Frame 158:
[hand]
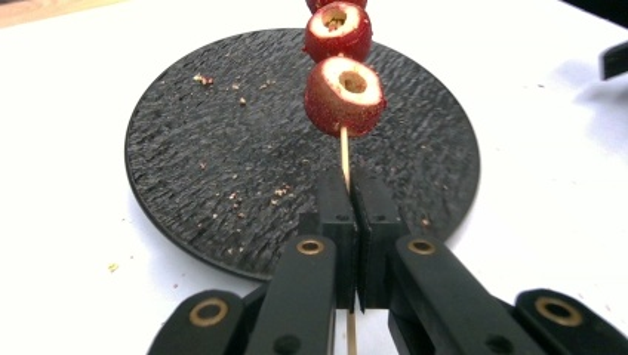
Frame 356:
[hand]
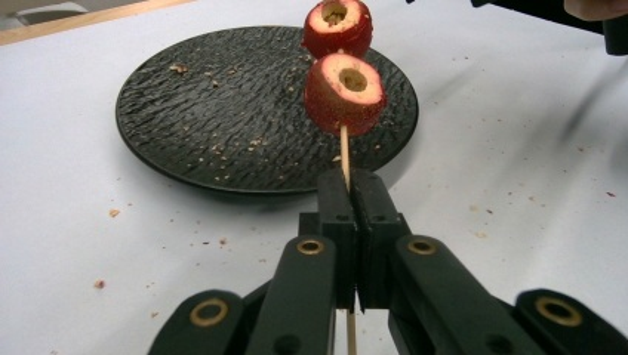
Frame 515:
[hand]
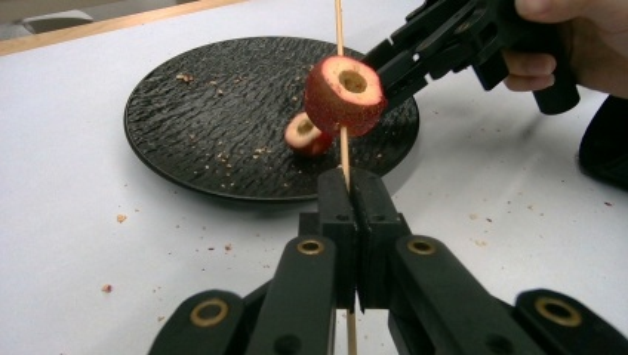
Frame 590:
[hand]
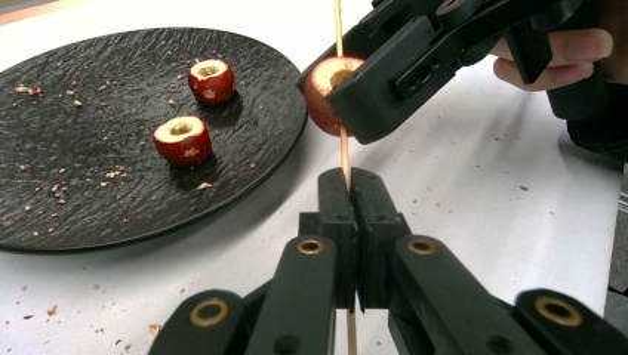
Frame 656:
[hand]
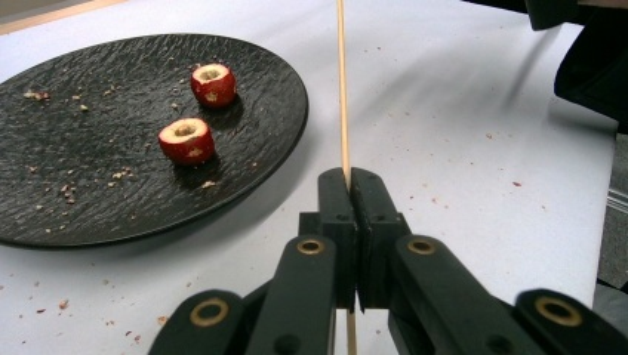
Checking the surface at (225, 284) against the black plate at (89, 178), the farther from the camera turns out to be the black plate at (89, 178).
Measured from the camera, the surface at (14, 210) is 15.0cm away.
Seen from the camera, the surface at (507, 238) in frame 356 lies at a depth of 17.9cm.
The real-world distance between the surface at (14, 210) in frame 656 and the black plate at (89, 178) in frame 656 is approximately 3.4cm.
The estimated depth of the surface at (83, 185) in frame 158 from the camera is 18.3cm.
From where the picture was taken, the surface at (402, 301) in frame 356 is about 6.9cm away.
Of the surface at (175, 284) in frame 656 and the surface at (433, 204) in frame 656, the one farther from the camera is the surface at (433, 204) in frame 656.
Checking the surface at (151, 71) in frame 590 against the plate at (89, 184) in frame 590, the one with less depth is the plate at (89, 184) in frame 590.
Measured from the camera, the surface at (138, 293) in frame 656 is 14.4cm away.
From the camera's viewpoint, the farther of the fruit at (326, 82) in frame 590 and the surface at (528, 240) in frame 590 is the surface at (528, 240) in frame 590.
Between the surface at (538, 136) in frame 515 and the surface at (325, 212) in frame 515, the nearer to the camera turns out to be the surface at (325, 212) in frame 515.
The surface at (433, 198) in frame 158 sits 17.4cm from the camera.
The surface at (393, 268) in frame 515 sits 7.0cm from the camera.
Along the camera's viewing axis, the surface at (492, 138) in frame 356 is 24.2cm out.
